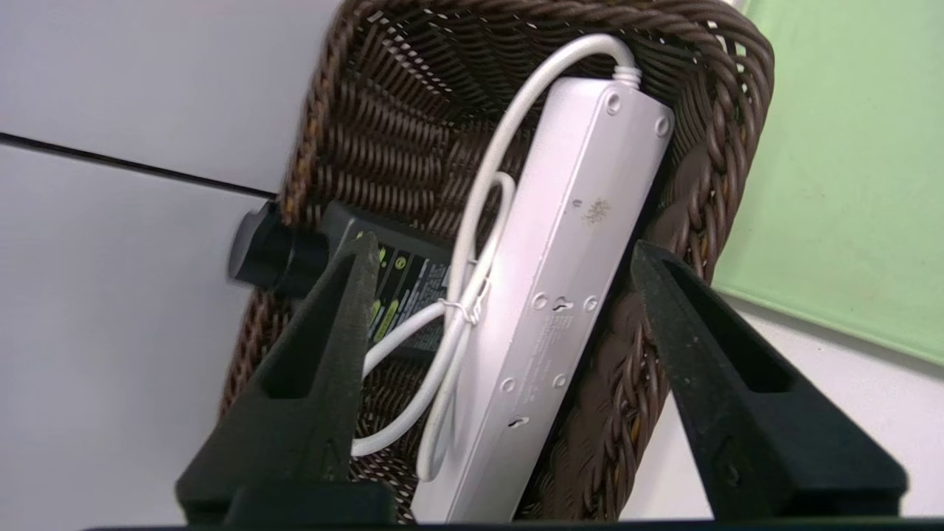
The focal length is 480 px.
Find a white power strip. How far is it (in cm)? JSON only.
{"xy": [605, 127], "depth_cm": 18.9}
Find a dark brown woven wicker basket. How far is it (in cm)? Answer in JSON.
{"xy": [428, 65], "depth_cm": 25.9}
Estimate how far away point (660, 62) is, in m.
0.186
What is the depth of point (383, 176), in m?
0.280
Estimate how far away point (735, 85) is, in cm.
15.7
